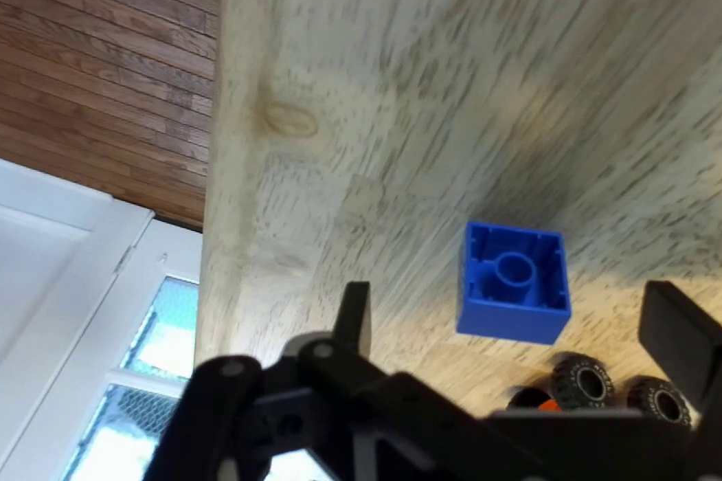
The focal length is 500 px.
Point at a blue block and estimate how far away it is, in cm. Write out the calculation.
Position in the image: (514, 322)
Edge pixels: (509, 340), (524, 228)
Size in the image = sqrt((524 - 509)**2 + (340 - 228)**2) = 113 px
Real size ~ 3.5 cm
Depth = focal length * real size / size in the image = 500 * 3.5 / 113 = 15.5 cm
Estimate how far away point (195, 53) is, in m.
1.224
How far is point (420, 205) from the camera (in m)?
0.162
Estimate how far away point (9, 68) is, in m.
1.325
